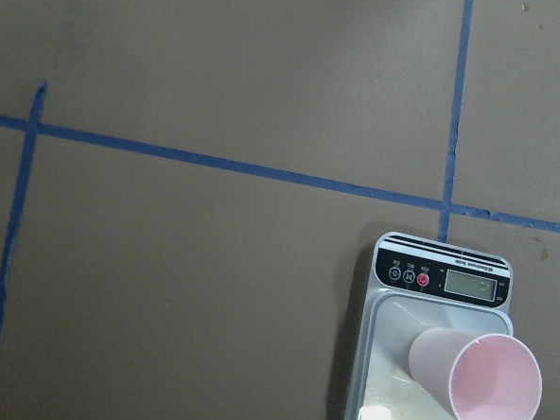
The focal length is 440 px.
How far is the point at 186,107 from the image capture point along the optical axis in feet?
1.354

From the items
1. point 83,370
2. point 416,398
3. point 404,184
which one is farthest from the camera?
point 404,184

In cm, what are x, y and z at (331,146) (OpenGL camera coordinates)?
(5.1, 6.3, -43.7)

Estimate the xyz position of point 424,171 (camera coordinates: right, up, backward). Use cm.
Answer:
(14.8, 3.9, -45.4)

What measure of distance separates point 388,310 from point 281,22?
29.5cm

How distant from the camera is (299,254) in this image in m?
0.424

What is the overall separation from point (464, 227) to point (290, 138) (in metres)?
0.203

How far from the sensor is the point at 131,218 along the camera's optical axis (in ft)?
1.303

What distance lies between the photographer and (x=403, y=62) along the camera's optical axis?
457 mm

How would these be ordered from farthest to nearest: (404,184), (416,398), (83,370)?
(404,184) → (416,398) → (83,370)

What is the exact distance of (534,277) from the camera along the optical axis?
47.0 centimetres

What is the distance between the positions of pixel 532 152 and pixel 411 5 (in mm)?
203

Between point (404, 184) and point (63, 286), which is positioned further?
point (404, 184)

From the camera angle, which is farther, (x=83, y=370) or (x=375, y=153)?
(x=375, y=153)

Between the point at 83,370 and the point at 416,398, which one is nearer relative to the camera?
the point at 83,370

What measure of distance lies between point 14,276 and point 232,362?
8.11 inches

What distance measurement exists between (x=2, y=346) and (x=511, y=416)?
1.392 ft

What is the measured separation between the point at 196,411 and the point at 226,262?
138mm

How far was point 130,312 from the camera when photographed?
0.392 m

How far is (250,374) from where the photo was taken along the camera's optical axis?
0.408 m

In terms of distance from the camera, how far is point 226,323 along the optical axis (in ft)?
1.336

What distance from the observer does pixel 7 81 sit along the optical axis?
385 millimetres

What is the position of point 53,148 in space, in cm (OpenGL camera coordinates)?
(-20.2, 5.5, -38.9)
